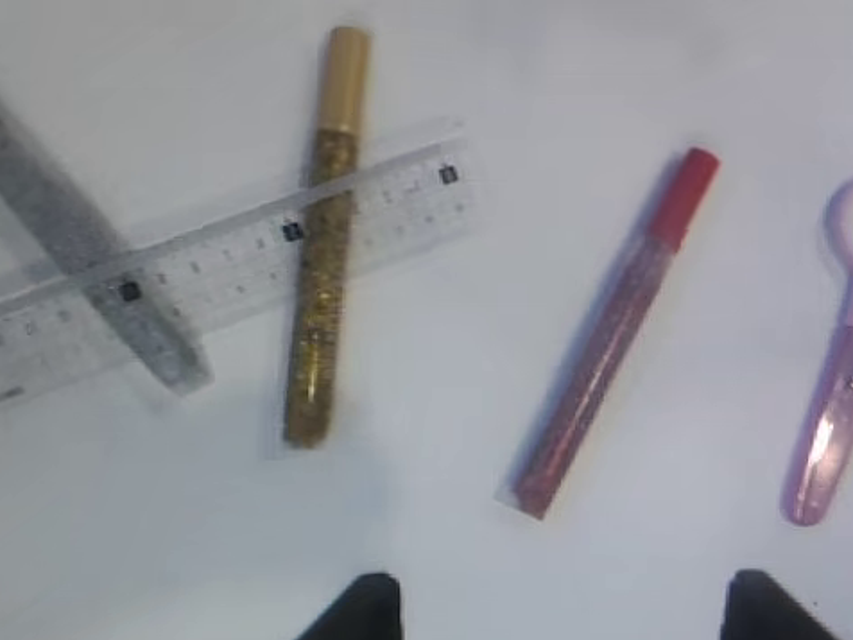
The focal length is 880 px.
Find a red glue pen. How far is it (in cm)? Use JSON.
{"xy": [608, 334], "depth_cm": 28.3}
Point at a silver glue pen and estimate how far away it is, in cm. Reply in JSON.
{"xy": [79, 242], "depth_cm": 26.8}
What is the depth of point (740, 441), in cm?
29.9
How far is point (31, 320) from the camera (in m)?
0.273
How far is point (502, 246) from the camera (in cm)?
28.8
